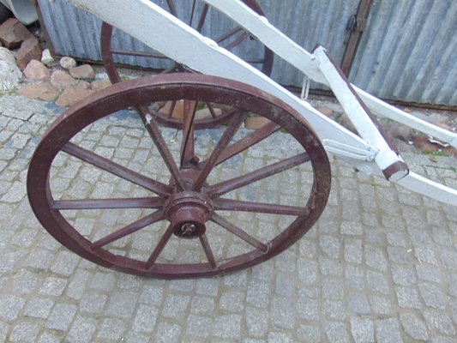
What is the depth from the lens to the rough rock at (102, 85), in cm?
343.0
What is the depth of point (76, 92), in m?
3.260
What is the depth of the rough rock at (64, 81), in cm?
339.1
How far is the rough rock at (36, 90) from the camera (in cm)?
328.3
